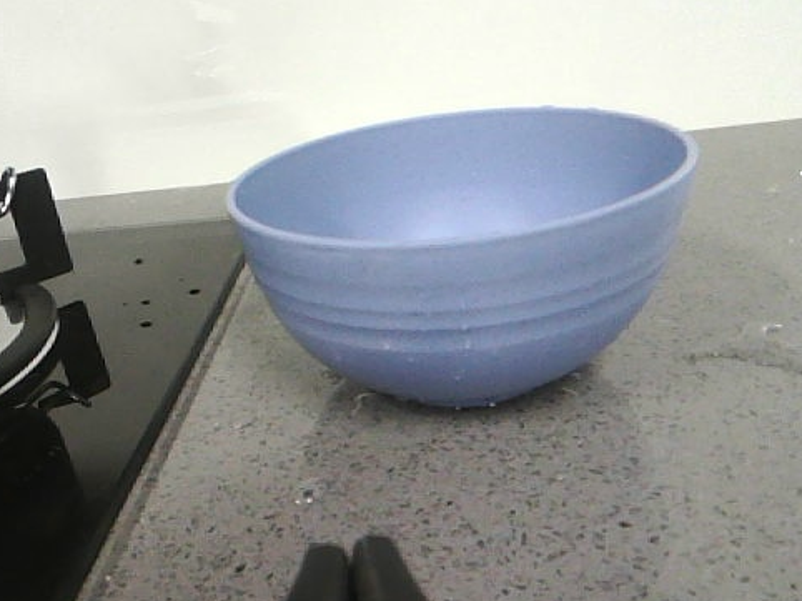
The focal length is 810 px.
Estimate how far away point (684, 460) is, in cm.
23.7
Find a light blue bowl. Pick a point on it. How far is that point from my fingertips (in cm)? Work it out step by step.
Where the fingertips would meet: at (360, 600), depth ≈ 11.7 cm
Light blue bowl: at (466, 247), depth ≈ 20.4 cm
Ahead = object depth - fingertip depth = 20.4 - 11.7 = 8.7 cm
Right of the fingertips ≈ 2.7 cm
Down from the fingertips ≈ -6.5 cm
Straight-line distance = √(ahead² + right² + down²) = √(8.7² + 2.7² + (-6.5)²) = 11.2 cm
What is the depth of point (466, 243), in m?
0.203
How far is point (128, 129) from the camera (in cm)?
55.9
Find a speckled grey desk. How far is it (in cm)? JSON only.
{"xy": [648, 548], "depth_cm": 20.8}
